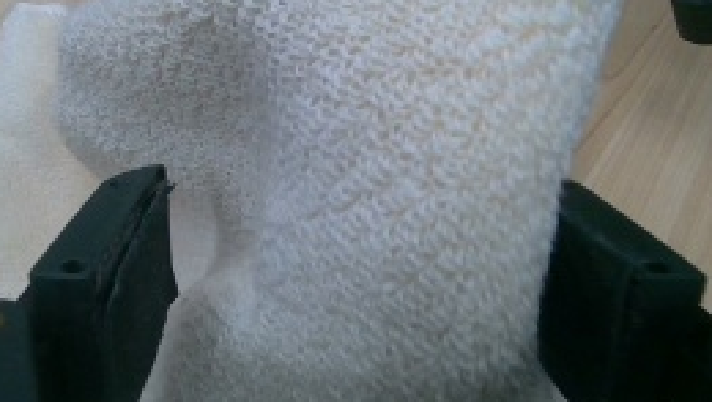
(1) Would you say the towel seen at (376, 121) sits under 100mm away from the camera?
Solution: Yes.
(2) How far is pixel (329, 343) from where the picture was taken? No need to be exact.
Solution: Roughly 82mm from the viewpoint.
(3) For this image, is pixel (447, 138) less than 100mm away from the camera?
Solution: Yes.
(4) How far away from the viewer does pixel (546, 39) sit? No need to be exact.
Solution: Roughly 80mm.
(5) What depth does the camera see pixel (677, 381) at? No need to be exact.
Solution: That's 78mm.
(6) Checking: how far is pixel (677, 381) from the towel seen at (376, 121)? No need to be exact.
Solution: roughly 48mm
